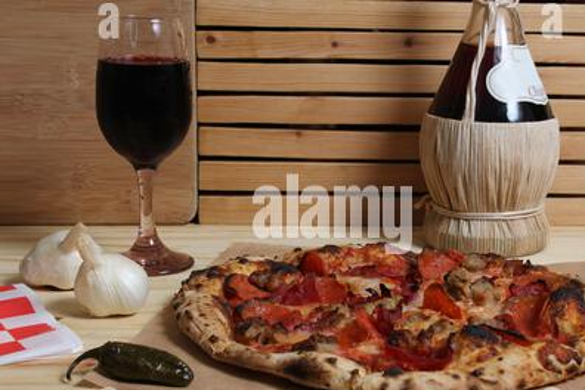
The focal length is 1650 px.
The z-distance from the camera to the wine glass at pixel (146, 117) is four feet.
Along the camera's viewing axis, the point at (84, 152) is four feet out.
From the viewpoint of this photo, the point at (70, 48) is four feet away.
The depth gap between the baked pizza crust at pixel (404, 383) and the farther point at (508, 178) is one foot.
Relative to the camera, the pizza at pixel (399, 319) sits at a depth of four feet.
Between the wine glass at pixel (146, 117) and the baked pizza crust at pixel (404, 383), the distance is one foot.
